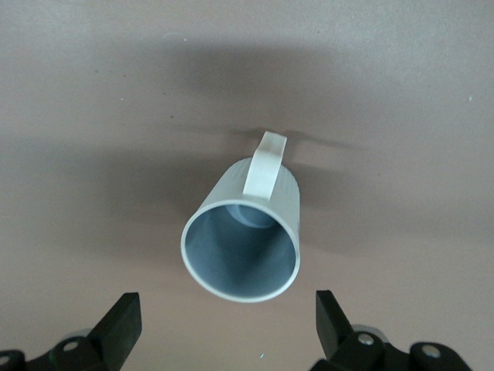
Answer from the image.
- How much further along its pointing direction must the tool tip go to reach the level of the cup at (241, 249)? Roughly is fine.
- 11 centimetres
